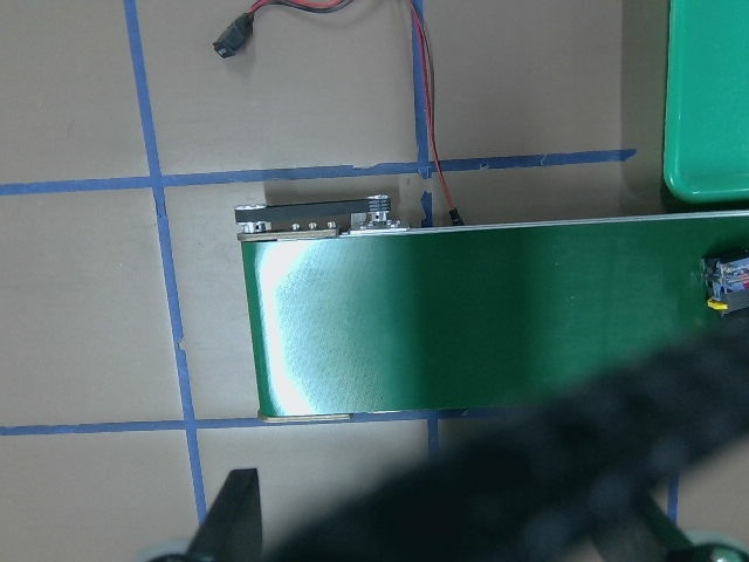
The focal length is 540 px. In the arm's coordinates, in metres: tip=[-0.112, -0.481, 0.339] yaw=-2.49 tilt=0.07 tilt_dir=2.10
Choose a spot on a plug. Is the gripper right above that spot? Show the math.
Plug: at (235, 35)
Where the gripper would land: (398, 290)
Gap right in the picture ~ -0.128 m
Gap up in the picture ~ 0.205 m
Picture right, in the arm's axes = (cos(yaw), sin(yaw)) = (cos(-2.49), sin(-2.49)) = (-0.795, -0.606)
Picture up, in the arm's axes = (-sin(yaw), cos(yaw)) = (0.606, -0.795)
Move = gap right * picture right + gap up * picture up = -0.128 * (-0.795, -0.606) + 0.205 * (0.606, -0.795) = (0.226, -0.085) m
Target = tip + move = (-0.112, -0.481) + (0.226, -0.085) = (0.114, -0.566) m
Distance to move = sqrt(0.226**2 + (-0.085)**2) = 0.241 m
Lined up (within 0.02 m)? 0.241 >= 0.02, so no
